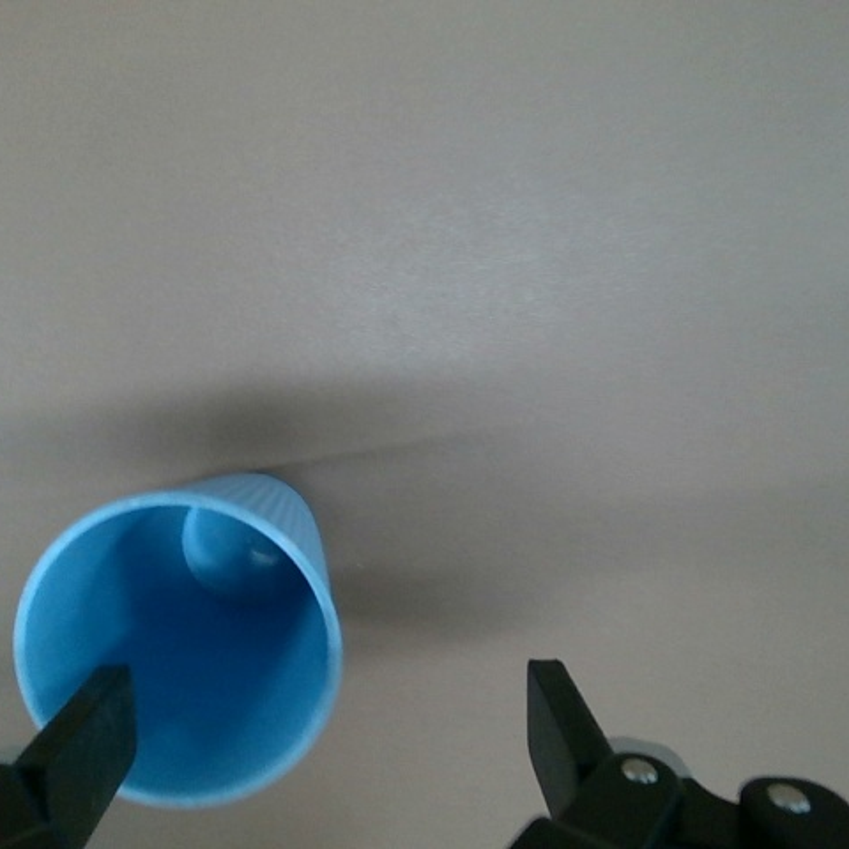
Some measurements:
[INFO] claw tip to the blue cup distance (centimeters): 13.2
